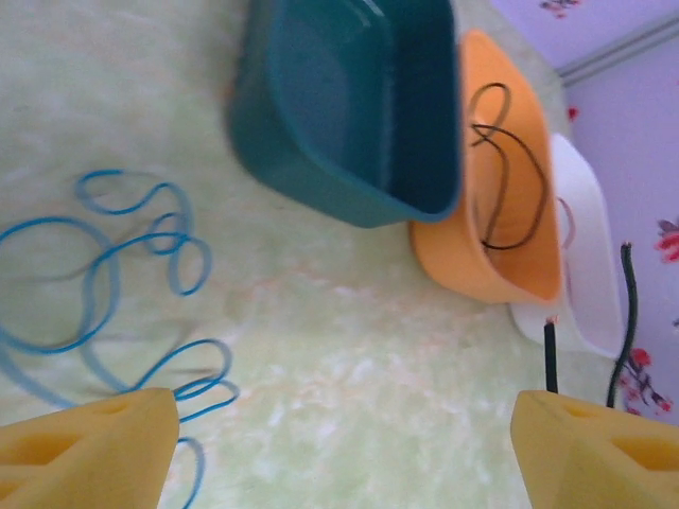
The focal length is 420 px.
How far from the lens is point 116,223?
197 mm

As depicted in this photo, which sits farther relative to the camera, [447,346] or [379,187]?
[447,346]

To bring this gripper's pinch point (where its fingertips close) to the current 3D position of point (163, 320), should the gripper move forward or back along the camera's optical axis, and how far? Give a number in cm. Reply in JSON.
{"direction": "forward", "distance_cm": 10.8}

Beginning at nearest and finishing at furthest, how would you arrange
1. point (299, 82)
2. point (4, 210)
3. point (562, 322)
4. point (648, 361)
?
point (4, 210) → point (299, 82) → point (562, 322) → point (648, 361)

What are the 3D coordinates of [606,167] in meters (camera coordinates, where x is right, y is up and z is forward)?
(0.485, 0.158, 0.750)

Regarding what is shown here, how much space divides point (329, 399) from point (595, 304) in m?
0.404

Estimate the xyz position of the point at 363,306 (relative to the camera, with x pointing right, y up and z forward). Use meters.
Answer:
(0.017, -0.038, 0.298)

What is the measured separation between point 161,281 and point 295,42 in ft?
0.652

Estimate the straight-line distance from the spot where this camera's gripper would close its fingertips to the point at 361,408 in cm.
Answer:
19.6

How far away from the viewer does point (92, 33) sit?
208 mm

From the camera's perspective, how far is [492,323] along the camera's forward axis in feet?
1.360

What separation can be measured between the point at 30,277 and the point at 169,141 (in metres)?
0.095

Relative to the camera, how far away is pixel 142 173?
0.211m

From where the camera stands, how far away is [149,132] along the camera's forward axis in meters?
0.217

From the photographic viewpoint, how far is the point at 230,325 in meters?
0.226

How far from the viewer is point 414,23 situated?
365mm

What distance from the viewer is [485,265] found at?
29.6 centimetres

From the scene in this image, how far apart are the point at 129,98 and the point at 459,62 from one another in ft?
0.809

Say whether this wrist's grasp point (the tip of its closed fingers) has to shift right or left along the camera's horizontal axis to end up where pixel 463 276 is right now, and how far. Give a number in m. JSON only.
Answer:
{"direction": "right", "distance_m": 0.095}

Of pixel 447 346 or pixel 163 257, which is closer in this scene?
pixel 163 257

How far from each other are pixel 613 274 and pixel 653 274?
250mm

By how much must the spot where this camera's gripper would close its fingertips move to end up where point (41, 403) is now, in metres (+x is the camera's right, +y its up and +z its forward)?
(-0.120, -0.030, 0.070)

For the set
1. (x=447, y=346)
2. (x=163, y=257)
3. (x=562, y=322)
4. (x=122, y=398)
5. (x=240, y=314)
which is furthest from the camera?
(x=562, y=322)

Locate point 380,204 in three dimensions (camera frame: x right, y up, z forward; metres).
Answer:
(0.023, 0.029, 0.239)

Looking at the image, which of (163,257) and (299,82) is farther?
(299,82)

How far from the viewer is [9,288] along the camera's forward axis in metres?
0.165

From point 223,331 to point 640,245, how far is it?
0.743m
